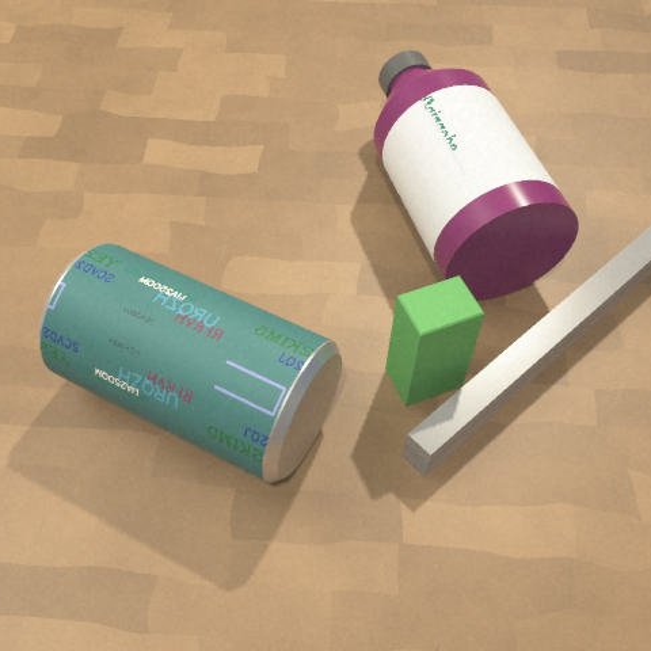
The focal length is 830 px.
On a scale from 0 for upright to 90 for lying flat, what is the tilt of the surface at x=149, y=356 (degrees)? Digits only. 53
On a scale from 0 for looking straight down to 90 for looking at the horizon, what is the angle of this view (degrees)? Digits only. 35
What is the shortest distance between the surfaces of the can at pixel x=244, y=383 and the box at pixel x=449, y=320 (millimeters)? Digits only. 28
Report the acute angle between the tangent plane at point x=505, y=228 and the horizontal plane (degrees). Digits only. 90
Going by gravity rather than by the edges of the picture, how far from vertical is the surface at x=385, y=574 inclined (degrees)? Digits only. 90
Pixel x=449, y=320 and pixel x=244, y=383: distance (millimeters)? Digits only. 90
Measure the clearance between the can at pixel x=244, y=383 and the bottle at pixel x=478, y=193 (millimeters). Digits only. 71
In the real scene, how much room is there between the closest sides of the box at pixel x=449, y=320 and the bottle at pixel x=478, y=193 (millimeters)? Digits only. 23
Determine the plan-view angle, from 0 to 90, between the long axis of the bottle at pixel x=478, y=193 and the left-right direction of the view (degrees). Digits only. 72
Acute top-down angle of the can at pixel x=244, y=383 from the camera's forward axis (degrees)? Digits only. 65
